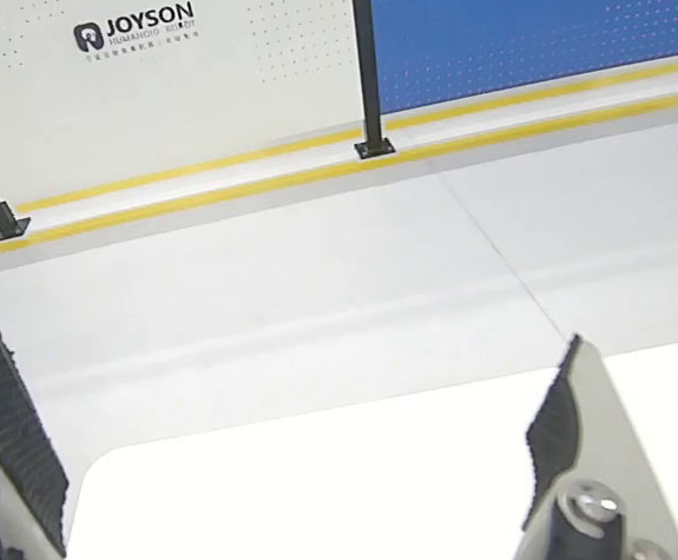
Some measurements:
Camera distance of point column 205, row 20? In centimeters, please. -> approx. 186.6 cm
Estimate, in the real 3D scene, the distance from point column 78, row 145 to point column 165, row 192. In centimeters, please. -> approx. 35.6 cm
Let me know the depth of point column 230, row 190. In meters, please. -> approx. 2.059 m
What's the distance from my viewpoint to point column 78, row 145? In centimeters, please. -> approx. 203.7 cm
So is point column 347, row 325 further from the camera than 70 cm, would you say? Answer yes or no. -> yes
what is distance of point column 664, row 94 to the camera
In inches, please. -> approx. 85.3 in
